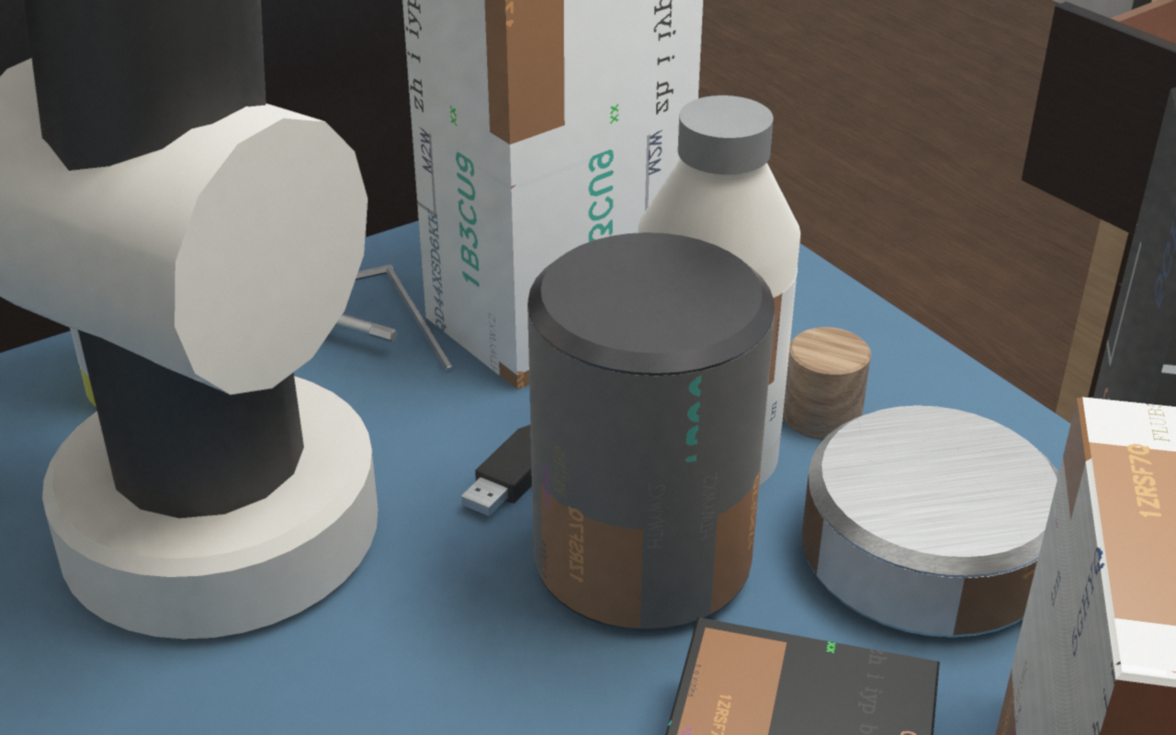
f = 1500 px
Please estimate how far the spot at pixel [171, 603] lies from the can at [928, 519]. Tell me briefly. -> Estimated: 24.0 cm.
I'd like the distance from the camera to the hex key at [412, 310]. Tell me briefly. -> I'd estimate 63.1 cm.
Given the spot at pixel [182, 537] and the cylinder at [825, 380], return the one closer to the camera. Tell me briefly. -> the spot at pixel [182, 537]
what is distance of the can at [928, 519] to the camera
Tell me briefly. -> Estimated at 47.7 cm.
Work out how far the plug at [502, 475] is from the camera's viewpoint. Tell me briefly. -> 53.4 cm from the camera.
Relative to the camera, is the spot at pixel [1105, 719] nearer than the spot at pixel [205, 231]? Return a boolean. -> True
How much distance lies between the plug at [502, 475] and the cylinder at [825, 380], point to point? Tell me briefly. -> Roughly 12.3 cm in a straight line.
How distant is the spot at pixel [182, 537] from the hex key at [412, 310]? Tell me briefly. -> I'd say 18.7 cm.
